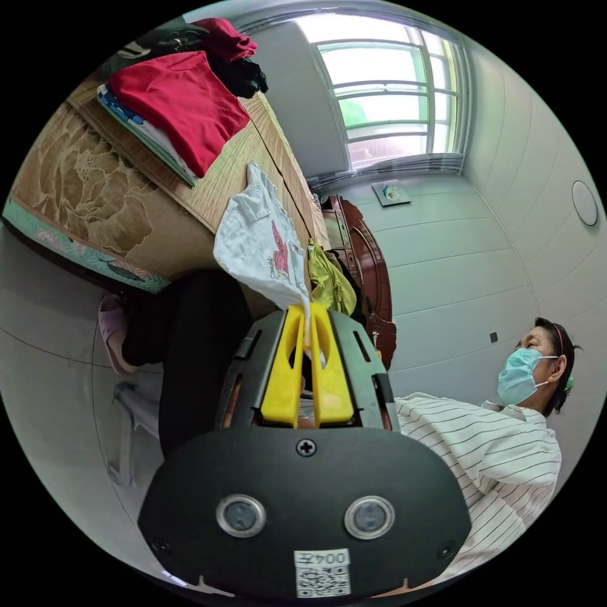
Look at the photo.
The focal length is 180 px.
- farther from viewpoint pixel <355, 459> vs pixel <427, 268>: Pixel <427, 268>
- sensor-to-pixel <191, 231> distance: 0.3 metres
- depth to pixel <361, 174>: 2.6 metres
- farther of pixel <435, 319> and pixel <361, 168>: Pixel <361, 168>
